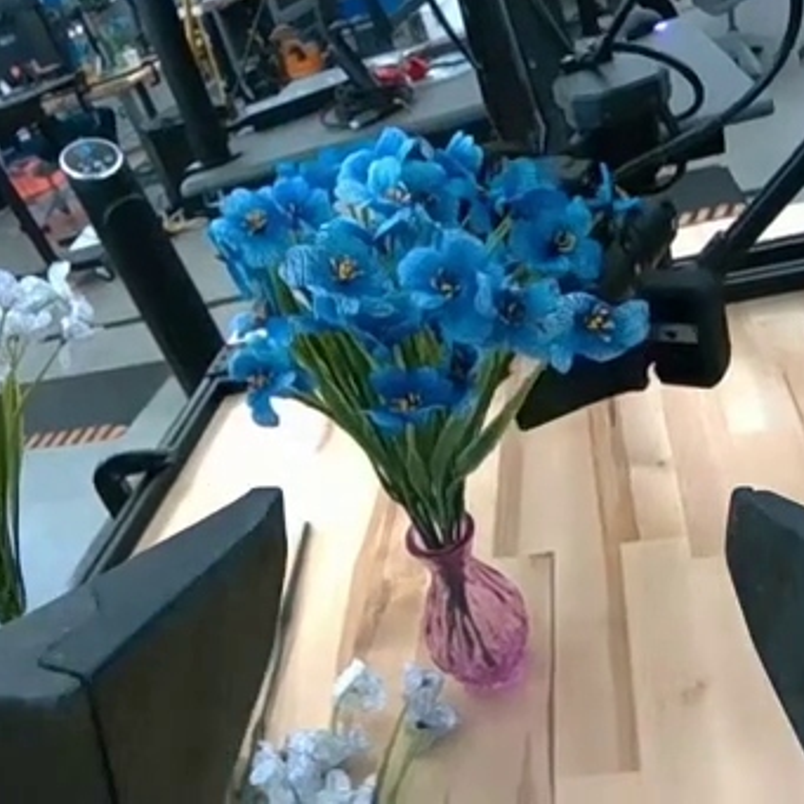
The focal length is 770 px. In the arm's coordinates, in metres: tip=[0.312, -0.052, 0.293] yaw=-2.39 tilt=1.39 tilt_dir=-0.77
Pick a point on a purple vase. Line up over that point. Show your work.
Purple vase: pixel (472, 604)
Where the gripper would land: below the image
Error right in the image ≈ -0.052 m
Error up in the image ≈ 0.210 m
Image right, in the arm's axes = (cos(yaw), sin(yaw)) = (cos(-2.39), sin(-2.39)) = (-0.731, -0.683)
Image up, in the arm's axes = (-sin(yaw), cos(yaw)) = (0.683, -0.731)
Move = error right × image right + error up × image up = -0.052 × (-0.731, -0.683) + 0.210 × (0.683, -0.731) = (0.181, -0.118) m
Target = tip + move = (0.312, -0.052) + (0.181, -0.118) = (0.493, -0.170) m
Length of the move = √(0.181² + (-0.118)²) = 0.216 m
Lined up already (within 0.02 m)? 0.216 ≥ 0.02, so no
